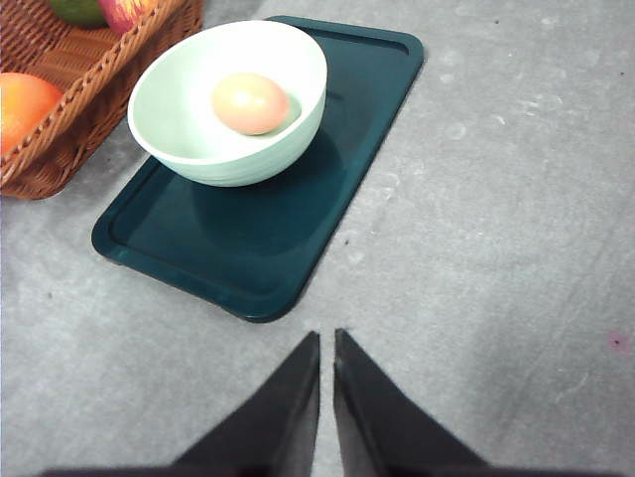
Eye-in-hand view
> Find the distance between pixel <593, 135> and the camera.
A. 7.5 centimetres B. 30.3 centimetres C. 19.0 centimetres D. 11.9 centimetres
B
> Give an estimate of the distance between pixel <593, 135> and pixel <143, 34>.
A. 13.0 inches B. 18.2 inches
A
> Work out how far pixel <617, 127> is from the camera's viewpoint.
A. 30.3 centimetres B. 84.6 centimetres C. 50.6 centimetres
A
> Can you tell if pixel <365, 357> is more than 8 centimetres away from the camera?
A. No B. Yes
B
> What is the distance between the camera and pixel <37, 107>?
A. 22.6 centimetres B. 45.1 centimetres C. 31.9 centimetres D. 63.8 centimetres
C
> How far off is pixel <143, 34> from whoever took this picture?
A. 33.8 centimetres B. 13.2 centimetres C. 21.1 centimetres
A
